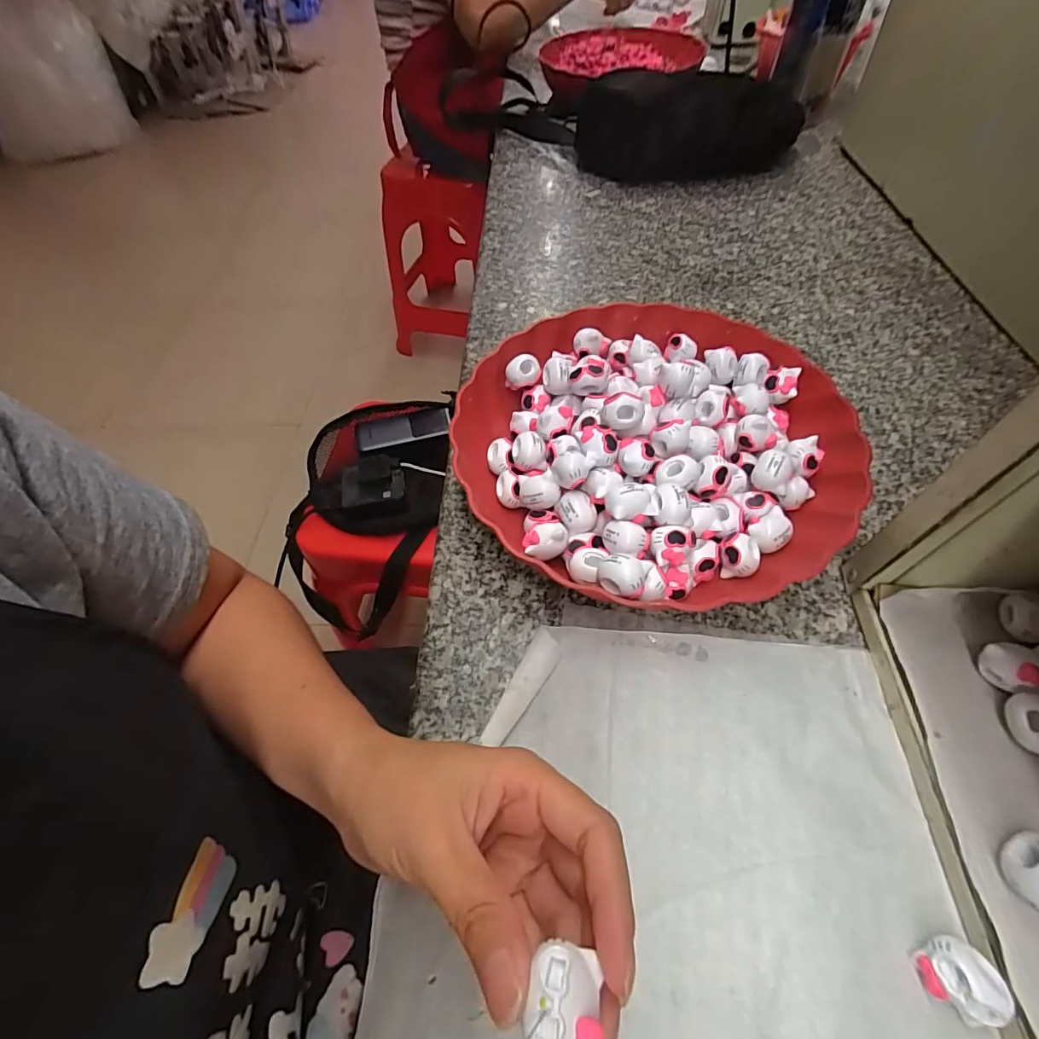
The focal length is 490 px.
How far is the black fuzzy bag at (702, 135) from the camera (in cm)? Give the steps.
Endpoints: (576, 126), (803, 126)
True span ≈ 25.8 cm
Apparent span = 803 − 576 = 227 px
Distance = focal length × true span / apparent span = 490 × 25.8 / 227 = 55.7 cm
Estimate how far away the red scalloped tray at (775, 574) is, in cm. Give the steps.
Endpoints: (451, 458), (871, 458)
True span ≈ 27.5 cm
Apparent span = 871 − 451 = 420 px
Distance = focal length × true span / apparent span = 490 × 27.5 / 420 = 32.1 cm
